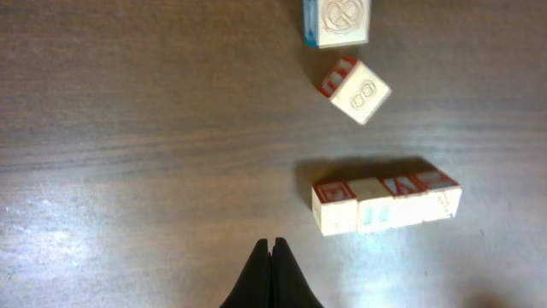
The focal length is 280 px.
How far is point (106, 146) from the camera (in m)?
0.198
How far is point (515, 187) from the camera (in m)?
0.279
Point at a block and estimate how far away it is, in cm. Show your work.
Location: (352, 86)
Edge pixels: (332, 70), (377, 109)
Apparent size = √((377 − 332)² + (109 − 70)²) = 60 px
Real size ≈ 4.0 cm
Distance = focal length × real size / apparent size = 280 × 4.0 / 60 = 18.7 cm
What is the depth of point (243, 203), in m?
0.237
